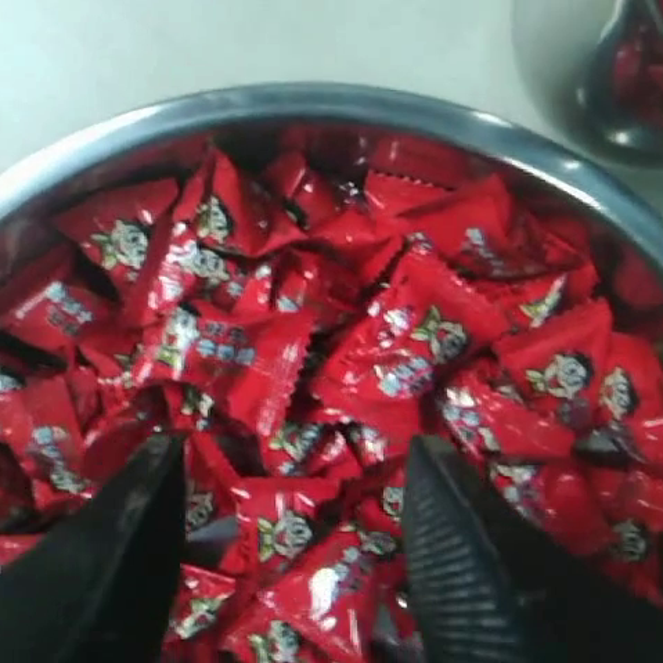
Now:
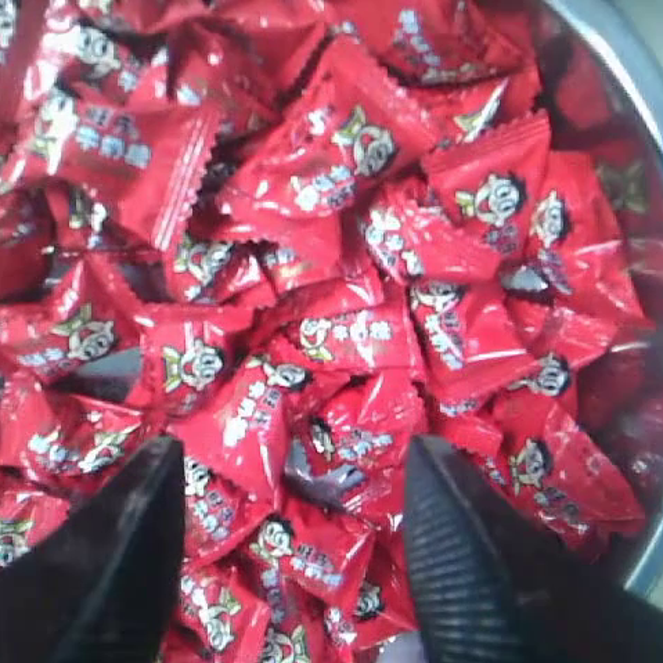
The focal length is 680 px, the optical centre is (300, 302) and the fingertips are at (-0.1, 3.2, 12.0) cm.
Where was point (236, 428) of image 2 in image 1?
[325, 594]
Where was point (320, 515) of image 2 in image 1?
out of view
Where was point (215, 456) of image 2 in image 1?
[305, 623]
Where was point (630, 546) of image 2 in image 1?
out of view
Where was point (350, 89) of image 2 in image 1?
[425, 291]
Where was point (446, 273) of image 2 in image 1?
[521, 448]
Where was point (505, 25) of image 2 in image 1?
[560, 229]
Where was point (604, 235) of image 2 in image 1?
out of view
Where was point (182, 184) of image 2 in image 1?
[281, 378]
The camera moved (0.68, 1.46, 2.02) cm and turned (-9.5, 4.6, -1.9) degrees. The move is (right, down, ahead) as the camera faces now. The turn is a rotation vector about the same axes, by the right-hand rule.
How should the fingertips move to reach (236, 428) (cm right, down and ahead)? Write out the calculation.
Same point in image 1: (325, 594)
Lens distortion: small
Without the rotation = (325, 594) rotated by (9.5, -4.6, 1.9) degrees = (263, 468)
Disparity in y = 468 − 428 = 40 px
Pixels from centre = 468 − 302 = 166 px
Depth = (focal length × move down − pixels from centre × move ahead) ÷ disparity = (680 × 1.46 − 166 × 2.02) ÷ 40 = (992.8 − 335.32) ÷ 40 = 657.48 ÷ 40 = 16.4 cm
Right of the camera = (x − centre x) × depth ÷ focal length = (236 − 300) × 16.4 ÷ 680 = -1.5 cm
Down from the camera = (y − centre y) × depth ÷ focal length = (428 − 302) × 16.4 ÷ 680 = 3.0 cm
From the fingertips = (right, down, depth) − fingertips = (-1.5, 3.0, 16.4) − (-0.1, 3.2, 12.0) = (-1.4, -0.2, 4.4) cm
Between the fingers? no
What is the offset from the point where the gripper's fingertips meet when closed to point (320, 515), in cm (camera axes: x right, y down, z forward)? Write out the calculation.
Same point in image 1: out of view, so can't triangulate
Depth ≈ 18.3 cm
Right of the camera = (x − centre x) × depth ÷ focal length = (320 − 300) × 18.3 ÷ 680 = 0.5 cm
Down from the camera = (y − centre y) × depth ÷ focal length = (515 − 302) × 18.3 ÷ 680 = 5.7 cm
From the fingertips = (right, down, depth) − fingertips = (0.5, 5.7, 18.3) − (-0.1, 3.2, 12.0) = (0.6, 2.5, 6.3) cm
Between the fingers? no
